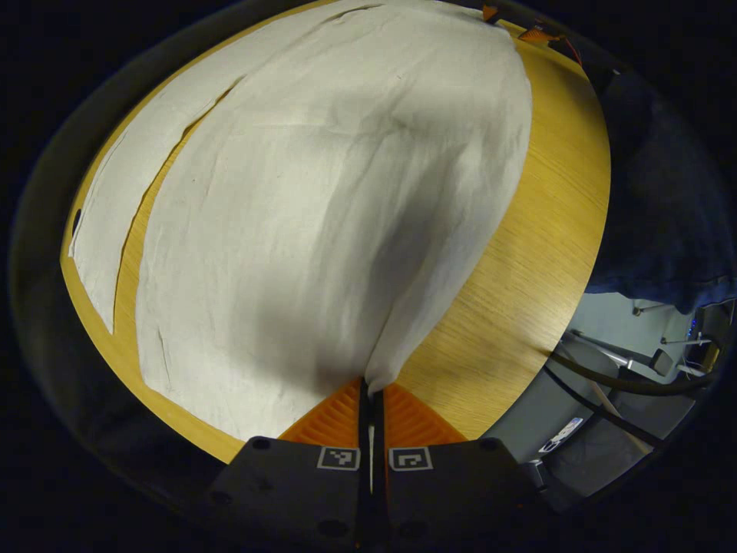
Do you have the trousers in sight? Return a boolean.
true
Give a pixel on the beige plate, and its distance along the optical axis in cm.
I don't see the beige plate anywhere in the frame.
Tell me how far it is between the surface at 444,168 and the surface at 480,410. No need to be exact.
The distance is about 18 centimetres.
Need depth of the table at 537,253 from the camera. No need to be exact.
Around 12 centimetres.
